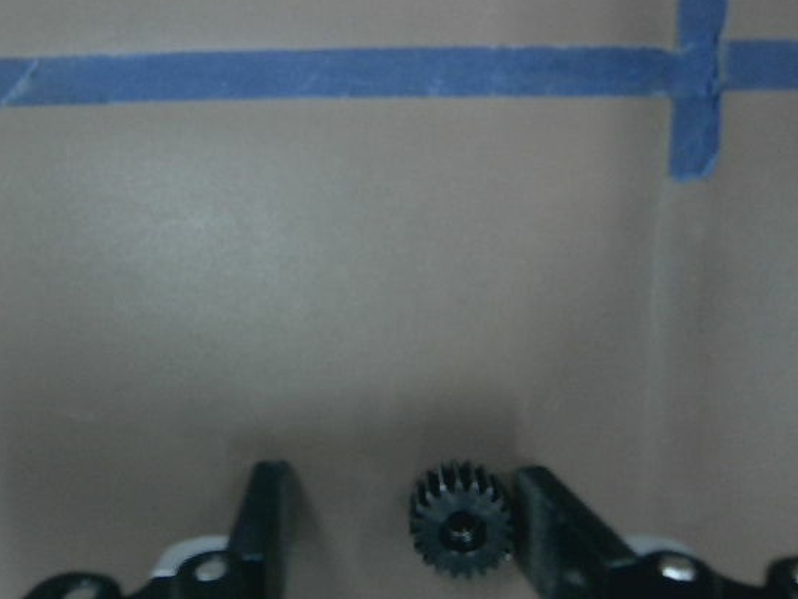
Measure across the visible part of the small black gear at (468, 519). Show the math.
Real size ≈ 2.1 cm
Edges: (411, 519), (510, 519)
Size in the image = 510 - 411 = 99 px
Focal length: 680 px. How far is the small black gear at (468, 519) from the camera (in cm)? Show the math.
Distance = focal length * real size / size in the image = 680 * 2.1 / 99 = 14.4 cm
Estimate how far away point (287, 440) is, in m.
0.150
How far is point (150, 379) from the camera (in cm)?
15.0
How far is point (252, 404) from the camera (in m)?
0.149
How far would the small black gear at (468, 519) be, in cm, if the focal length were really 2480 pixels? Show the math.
Distance = focal length * real size / size in the image = 2480 * 2.1 / 99 = 52.6 cm
